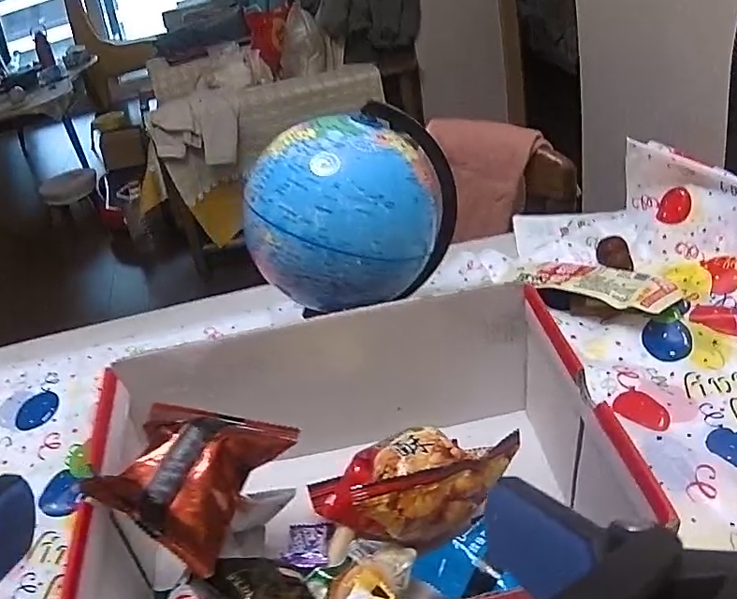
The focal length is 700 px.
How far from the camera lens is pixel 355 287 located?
0.456m

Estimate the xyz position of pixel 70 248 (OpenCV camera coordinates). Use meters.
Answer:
(-1.189, -0.212, 2.620)

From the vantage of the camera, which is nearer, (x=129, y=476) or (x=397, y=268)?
(x=129, y=476)

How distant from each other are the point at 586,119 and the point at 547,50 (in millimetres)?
2473

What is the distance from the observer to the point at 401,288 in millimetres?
483

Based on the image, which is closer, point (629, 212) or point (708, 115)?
point (629, 212)

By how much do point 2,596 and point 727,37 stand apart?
961 millimetres

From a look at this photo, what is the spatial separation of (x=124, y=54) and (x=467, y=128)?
400.3 centimetres

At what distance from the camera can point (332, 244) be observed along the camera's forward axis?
0.435 metres

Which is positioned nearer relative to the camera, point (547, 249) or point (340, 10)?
point (547, 249)

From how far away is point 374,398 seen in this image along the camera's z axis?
472 millimetres

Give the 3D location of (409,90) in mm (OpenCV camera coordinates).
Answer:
(136, -642, 2090)

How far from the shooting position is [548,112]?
10.466ft

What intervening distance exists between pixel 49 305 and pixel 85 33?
271.5 cm

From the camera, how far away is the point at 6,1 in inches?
162.48

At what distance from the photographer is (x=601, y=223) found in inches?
26.88

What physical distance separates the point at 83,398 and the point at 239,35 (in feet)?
8.038

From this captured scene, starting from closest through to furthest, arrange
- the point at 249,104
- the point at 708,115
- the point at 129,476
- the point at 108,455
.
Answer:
the point at 129,476, the point at 108,455, the point at 708,115, the point at 249,104

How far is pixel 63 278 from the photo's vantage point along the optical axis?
2413 mm

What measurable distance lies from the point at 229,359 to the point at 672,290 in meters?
0.377

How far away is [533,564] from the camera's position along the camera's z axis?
110mm

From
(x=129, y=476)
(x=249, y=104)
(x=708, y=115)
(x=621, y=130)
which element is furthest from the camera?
(x=249, y=104)

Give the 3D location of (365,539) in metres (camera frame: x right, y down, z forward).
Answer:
(0.001, 0.146, 0.410)
